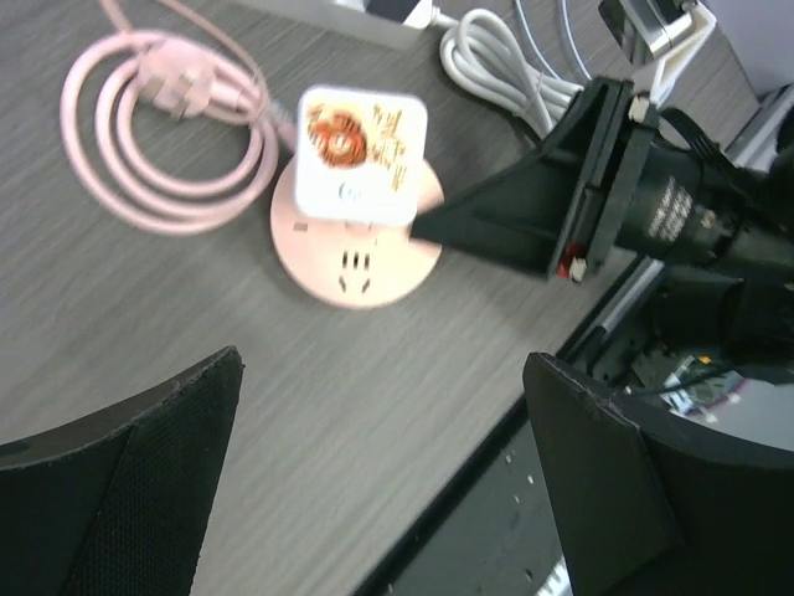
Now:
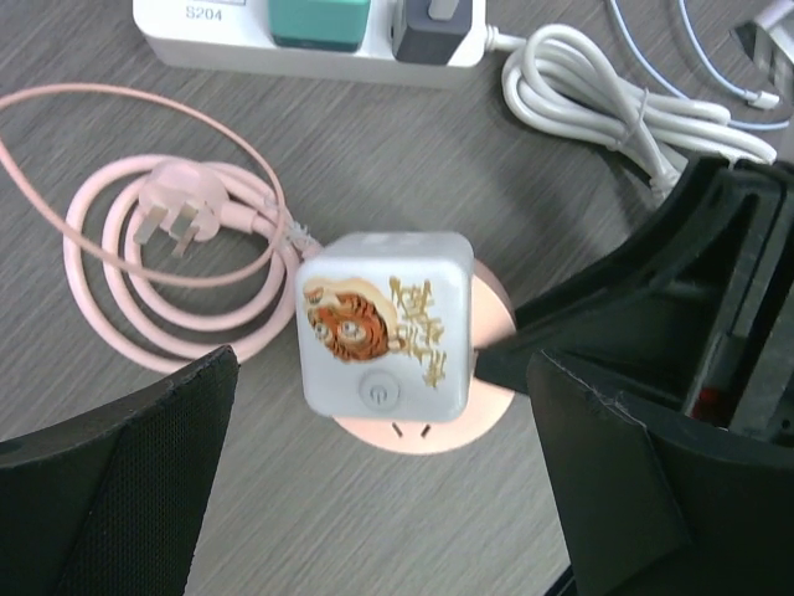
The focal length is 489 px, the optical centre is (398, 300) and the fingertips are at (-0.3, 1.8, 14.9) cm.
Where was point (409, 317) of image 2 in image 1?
[384, 137]
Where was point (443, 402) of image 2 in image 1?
[402, 203]
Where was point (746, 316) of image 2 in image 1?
[599, 170]
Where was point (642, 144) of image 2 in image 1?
[537, 112]
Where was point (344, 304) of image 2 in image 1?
[337, 120]
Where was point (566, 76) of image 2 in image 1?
[487, 53]
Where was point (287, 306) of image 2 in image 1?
[263, 177]
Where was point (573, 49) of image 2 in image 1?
[494, 31]
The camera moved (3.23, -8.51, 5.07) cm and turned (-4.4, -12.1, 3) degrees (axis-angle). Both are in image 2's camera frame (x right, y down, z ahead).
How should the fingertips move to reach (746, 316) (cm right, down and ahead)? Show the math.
In image 1: (599, 170)
Lens distortion: small
Without the rotation = (599, 170) rotated by (4.4, 12.1, -3) degrees = (731, 95)
Shift in y = 95 - 316 = -221 px
Pixels from centre = 95 - 300 = -205 px
Depth = (focal length * move down - pixels from centre * move ahead) / shift = (489 * (-8.51) - (-205) * 5.07) / (-221) = (-4161.39 - (-1039.35)) / (-221) = -3122.04 / (-221) = 14.1 cm
Right of the camera ~ 10.2 cm
Down from the camera ~ 0.4 cm
From the fingertips = (right, down, depth) - fingertips = (10.2, 0.4, 14.1) - (-0.3, 1.8, 14.9) = (10.5, -1.4, -0.8) cm
Would closing now pinch that exact spot? no
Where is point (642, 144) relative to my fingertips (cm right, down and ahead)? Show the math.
In image 1: (537, 112)
Lens distortion: small
Without the rotation = (537, 112) rotated by (4.4, 12.1, -3) degrees = (652, 37)
Shift in y = 37 - 144 = -107 px
Pixels from centre = 37 - 300 = -263 px
Depth = (focal length * move down - pixels from centre * move ahead) / shift = (489 * (-8.51) - (-263) * 5.07) / (-107) = (-4161.39 - (-1333.41)) / (-107) = -2827.98 / (-107) = 26.4 cm
Right of the camera = (x - centre x) * depth / focal length = (642 - 398) * 26.4 / 489 = 13.2 cm
Down from the camera = (y - centre y) * depth / focal length = (144 - 300) * 26.4 / 489 = -8.4 cm
From the fingertips = (right, down, depth) - fingertips = (13.2, -8.4, 26.4) - (-0.3, 1.8, 14.9) = (13.5, -10.2, 11.5) cm
Would closing now pinch that exact spot? no
